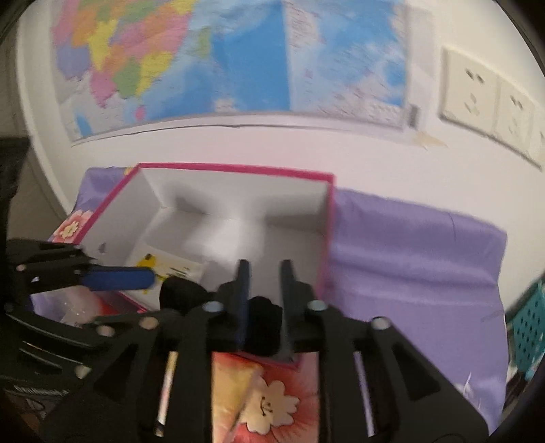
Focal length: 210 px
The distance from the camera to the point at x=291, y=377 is 6.0 in.
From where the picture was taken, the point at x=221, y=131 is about 11.0 in away.
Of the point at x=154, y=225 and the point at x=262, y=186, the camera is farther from the point at x=154, y=225.
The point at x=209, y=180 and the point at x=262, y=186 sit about 2.8 in from each other.
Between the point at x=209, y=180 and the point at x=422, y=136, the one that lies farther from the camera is the point at x=209, y=180.
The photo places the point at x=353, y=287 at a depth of 8.6 in.
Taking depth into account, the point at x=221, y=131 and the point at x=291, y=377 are 12.3 in apart.
